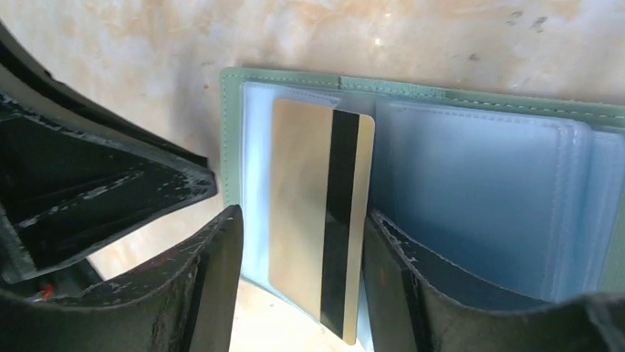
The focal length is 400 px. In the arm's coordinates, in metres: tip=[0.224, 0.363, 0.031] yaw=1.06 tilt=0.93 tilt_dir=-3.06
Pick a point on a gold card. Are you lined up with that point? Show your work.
Gold card: at (321, 134)
Going straight down, the gripper lands at: (303, 211)
Gap right in the picture: about 0.011 m
Gap up in the picture: about 0.030 m
Picture right, in the arm's axes = (cos(yaw), sin(yaw)) = (cos(1.06), sin(1.06)) = (0.489, 0.872)
Picture up, in the arm's axes = (-sin(yaw), cos(yaw)) = (-0.872, 0.489)
Move = gap right * picture right + gap up * picture up = 0.011 * (0.489, 0.872) + 0.030 * (-0.872, 0.489) = (-0.021, 0.024) m
Target = tip + move = (0.224, 0.363) + (-0.021, 0.024) = (0.203, 0.387) m
Distance to move = sqrt((-0.021)^2 + 0.024^2) = 0.032 m
Lined up (within 0.02 m)? 0.032 >= 0.02, so no
